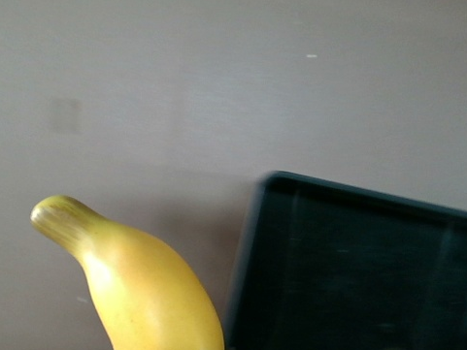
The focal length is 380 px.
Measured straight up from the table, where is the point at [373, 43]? roughly 0.0 inches
